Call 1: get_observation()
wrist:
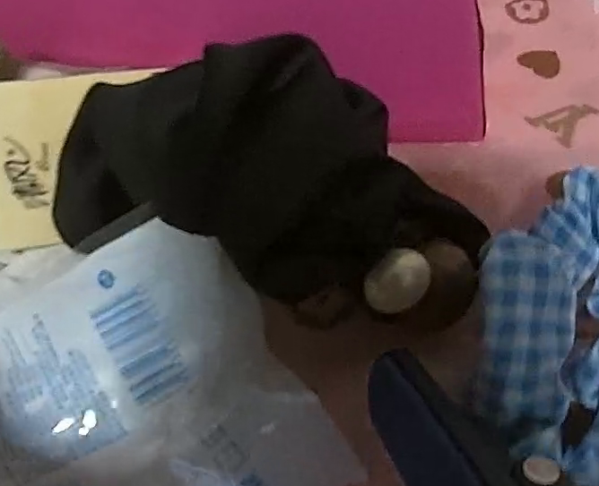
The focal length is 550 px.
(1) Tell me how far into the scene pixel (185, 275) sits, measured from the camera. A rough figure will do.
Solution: 13 cm.
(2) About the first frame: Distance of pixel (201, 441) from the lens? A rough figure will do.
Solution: 12 cm.
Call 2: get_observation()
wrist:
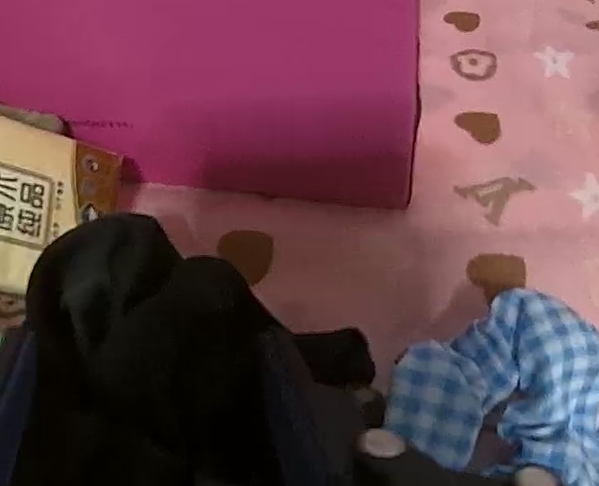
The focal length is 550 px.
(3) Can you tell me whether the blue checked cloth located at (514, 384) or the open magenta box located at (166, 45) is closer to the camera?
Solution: The blue checked cloth.
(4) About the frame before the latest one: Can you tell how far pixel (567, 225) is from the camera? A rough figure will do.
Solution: 12 cm.
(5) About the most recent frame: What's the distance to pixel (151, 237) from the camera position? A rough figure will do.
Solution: 13 cm.
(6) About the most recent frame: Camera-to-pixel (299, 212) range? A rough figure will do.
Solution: 19 cm.
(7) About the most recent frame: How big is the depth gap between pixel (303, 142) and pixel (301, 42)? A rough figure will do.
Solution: 3 cm.
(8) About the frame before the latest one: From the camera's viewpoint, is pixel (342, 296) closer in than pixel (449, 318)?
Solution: No.
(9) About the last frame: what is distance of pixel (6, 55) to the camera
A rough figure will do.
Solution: 16 cm.
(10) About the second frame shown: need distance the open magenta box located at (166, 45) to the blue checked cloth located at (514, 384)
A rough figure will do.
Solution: 13 cm.
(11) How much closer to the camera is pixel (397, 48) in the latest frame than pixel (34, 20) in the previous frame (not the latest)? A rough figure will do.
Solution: 4 cm.
